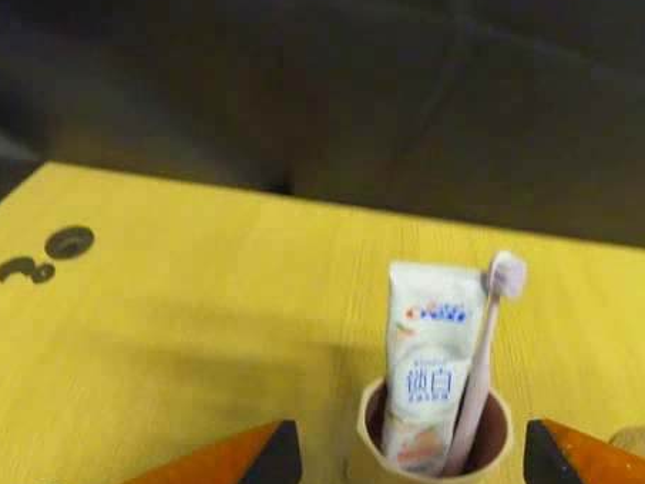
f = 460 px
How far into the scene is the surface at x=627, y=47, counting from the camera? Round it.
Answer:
10 inches
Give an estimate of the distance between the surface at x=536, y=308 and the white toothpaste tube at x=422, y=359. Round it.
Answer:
9 inches
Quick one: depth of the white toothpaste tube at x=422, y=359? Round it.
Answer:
8 inches
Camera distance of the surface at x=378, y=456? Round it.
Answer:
7 inches
